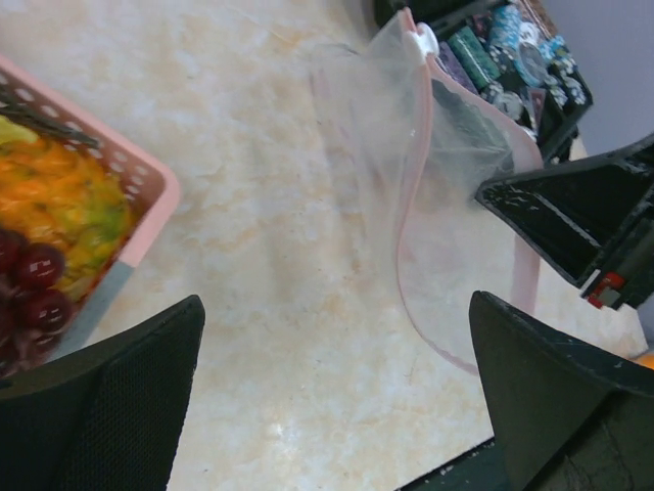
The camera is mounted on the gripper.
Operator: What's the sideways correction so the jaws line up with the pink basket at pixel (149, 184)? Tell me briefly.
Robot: My estimate is 12.2 cm left.
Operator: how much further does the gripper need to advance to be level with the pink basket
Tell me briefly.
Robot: Roughly 13.1 cm ahead of the tips.
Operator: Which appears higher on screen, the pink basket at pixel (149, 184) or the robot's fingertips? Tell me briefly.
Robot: The pink basket at pixel (149, 184) is higher in the photo.
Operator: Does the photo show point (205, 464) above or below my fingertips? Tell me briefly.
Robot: Point (205, 464) appears below the fingertips in the photo.
